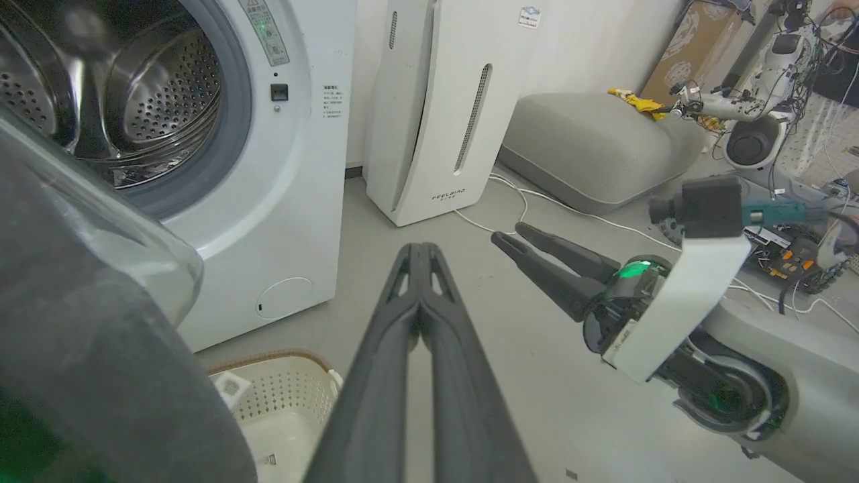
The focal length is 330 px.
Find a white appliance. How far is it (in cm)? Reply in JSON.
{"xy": [458, 49], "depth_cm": 72.4}
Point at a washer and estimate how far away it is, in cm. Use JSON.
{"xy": [186, 91], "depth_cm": 60.2}
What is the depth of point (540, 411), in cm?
65.9
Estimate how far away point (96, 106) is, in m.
0.584
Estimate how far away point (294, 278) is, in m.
0.631
